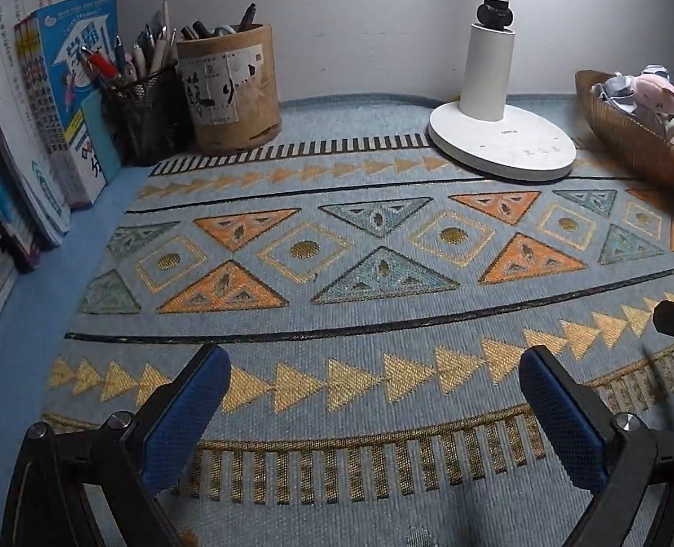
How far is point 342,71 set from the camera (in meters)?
0.348

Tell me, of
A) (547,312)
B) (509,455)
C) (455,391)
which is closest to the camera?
(509,455)

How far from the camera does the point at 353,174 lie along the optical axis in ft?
0.924

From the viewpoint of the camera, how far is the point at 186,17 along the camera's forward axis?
0.917 feet

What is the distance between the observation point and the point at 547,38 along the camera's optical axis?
297 millimetres

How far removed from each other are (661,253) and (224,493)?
344mm

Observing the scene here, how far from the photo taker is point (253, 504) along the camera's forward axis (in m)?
0.124

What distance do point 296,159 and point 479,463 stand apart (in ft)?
0.907

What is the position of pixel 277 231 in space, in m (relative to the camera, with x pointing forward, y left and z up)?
(0.239, 0.042, 0.029)

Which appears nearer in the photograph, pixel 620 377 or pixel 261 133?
pixel 620 377

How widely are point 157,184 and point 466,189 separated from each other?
284 mm

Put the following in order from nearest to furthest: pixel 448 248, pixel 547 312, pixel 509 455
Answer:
pixel 509 455 < pixel 547 312 < pixel 448 248

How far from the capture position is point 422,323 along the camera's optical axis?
183 mm

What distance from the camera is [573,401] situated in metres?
0.070

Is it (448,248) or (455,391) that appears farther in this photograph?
(448,248)

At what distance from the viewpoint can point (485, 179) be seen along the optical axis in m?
0.266

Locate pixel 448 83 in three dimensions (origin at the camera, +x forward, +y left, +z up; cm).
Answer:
(35.5, -13.1, 22.8)

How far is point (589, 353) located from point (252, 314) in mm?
193

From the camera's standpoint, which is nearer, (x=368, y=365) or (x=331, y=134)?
(x=368, y=365)

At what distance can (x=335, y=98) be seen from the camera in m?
0.371

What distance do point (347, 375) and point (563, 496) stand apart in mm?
123

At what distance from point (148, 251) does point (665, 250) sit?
0.421 meters

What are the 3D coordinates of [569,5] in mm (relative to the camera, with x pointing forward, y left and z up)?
(257, -281, 330)
